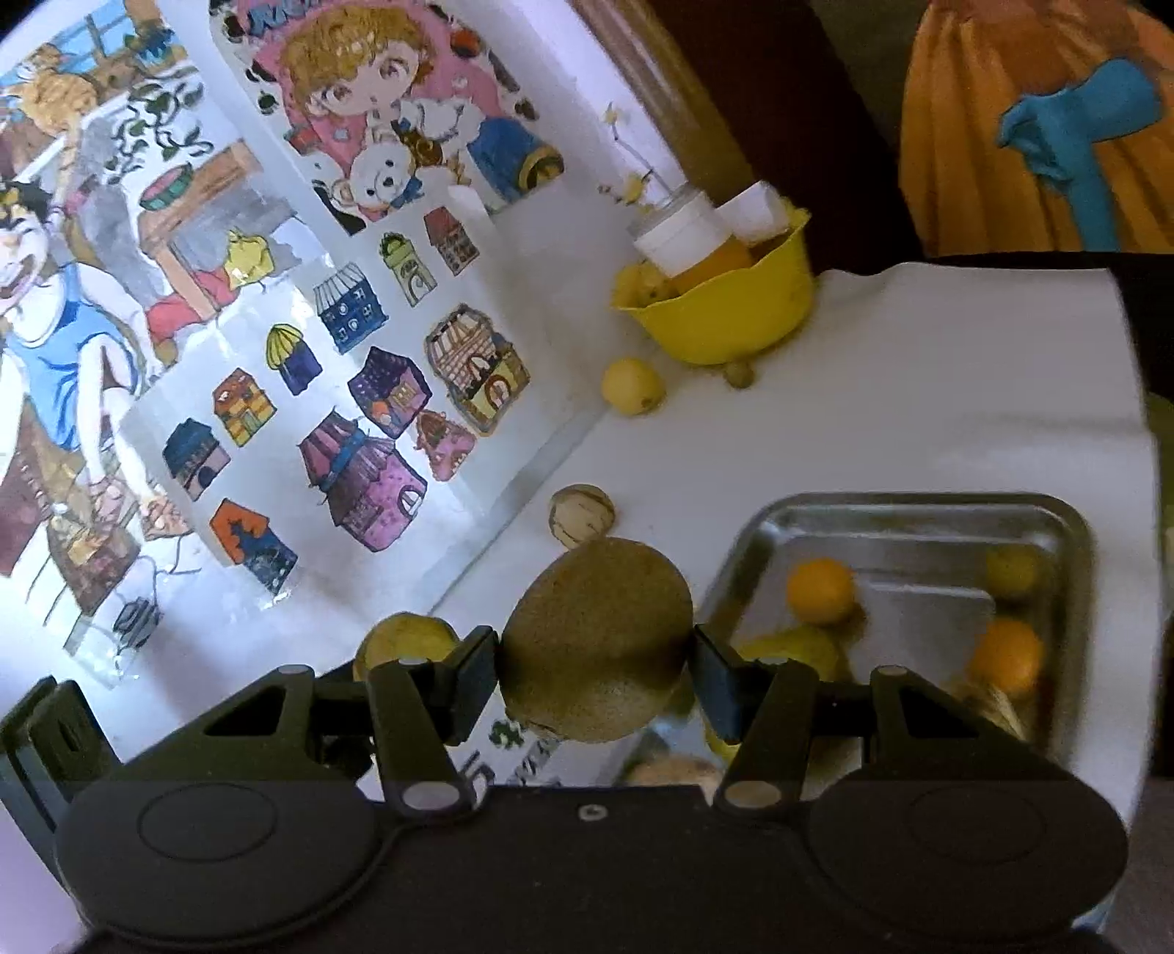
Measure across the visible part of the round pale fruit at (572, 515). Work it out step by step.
Physical span ≈ 5.0 cm
Edge pixels: (548, 525), (612, 501)
Apparent span = sqrt((612 - 548)^2 + (525 - 501)^2) = 68 px
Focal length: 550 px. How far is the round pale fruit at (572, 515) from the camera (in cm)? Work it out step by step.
Distance from the camera = focal length * physical span / apparent span = 550 * 5.0 / 68 = 40.4 cm
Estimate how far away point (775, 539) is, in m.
0.31
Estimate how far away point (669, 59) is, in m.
0.41
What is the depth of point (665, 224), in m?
0.43
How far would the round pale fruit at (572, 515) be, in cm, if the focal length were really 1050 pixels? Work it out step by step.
Distance from the camera = focal length * physical span / apparent span = 1050 * 5.0 / 68 = 77.2 cm
